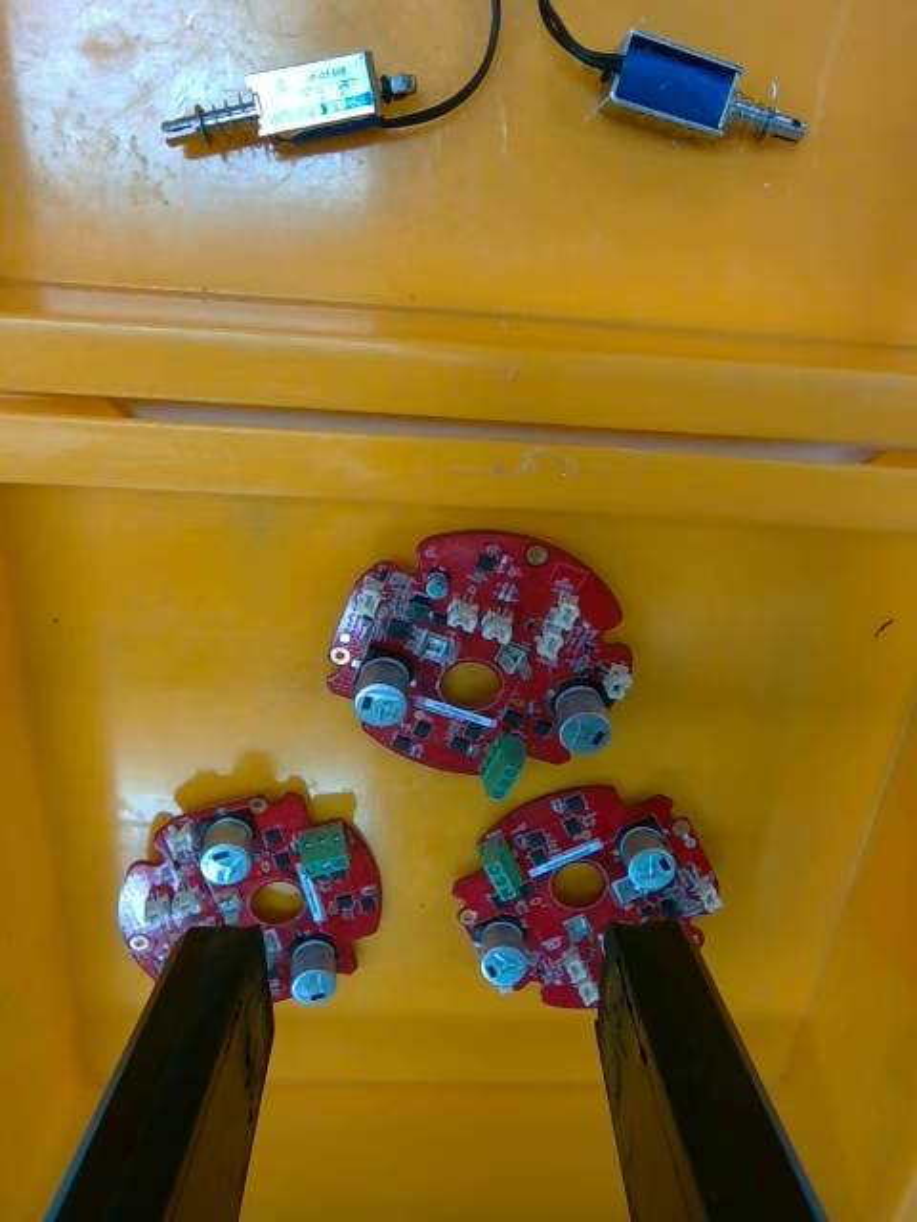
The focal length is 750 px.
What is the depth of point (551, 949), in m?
0.278
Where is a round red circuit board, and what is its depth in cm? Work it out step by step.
Position in the image: (549, 617)
Endpoints: (331, 652), (629, 652)
Apparent size = 629 - 331 = 298 px
Actual size ~ 9.3 cm
Distance from the camera = focal length * actual size / apparent size = 750 * 9.3 / 298 = 23.4 cm
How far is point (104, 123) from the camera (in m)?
0.188
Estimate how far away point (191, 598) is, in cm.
23.4
